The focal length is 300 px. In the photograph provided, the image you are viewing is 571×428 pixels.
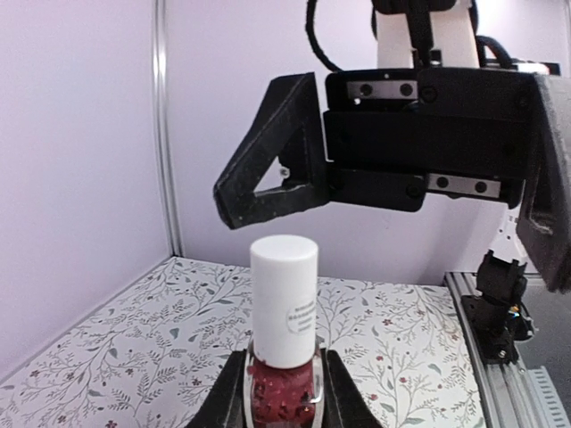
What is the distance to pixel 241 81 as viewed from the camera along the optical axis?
0.674m

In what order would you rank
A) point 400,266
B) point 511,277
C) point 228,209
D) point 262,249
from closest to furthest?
point 262,249, point 228,209, point 511,277, point 400,266

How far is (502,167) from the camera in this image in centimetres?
10.9

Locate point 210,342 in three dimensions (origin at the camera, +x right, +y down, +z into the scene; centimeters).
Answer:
(-12.3, 22.5, 47.3)

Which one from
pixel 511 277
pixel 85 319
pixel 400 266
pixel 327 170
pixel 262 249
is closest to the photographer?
pixel 262 249

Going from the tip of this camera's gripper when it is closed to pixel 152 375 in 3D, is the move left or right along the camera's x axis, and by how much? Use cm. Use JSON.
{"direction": "left", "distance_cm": 19.9}

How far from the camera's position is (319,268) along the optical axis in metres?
0.748

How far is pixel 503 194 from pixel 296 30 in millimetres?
629

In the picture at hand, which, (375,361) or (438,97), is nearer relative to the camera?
(438,97)

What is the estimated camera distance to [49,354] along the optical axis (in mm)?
390

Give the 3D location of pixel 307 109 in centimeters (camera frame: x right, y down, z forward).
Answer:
(1.1, -4.5, 13.1)

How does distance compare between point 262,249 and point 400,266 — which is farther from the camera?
point 400,266

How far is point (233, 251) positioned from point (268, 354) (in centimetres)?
75.4

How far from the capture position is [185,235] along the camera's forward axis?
2.769ft

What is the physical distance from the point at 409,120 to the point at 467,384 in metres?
0.420

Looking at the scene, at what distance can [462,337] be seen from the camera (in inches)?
17.13

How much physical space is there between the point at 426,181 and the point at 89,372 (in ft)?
1.718

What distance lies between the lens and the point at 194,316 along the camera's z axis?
1.780 feet

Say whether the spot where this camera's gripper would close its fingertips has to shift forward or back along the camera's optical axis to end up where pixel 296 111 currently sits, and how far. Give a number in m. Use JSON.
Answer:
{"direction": "forward", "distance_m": 0.031}

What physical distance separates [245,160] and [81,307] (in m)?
0.634

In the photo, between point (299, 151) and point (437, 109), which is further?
point (299, 151)

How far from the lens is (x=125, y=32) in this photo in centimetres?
58.1

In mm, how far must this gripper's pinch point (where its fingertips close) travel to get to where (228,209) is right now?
55

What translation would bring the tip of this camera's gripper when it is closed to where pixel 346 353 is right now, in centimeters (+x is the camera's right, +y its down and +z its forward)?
(10.1, 17.6, 34.6)

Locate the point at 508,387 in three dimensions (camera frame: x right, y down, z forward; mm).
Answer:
(332, 260, 307)

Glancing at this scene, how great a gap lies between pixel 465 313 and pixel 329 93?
1.786 feet

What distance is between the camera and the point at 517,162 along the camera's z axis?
0.104 metres
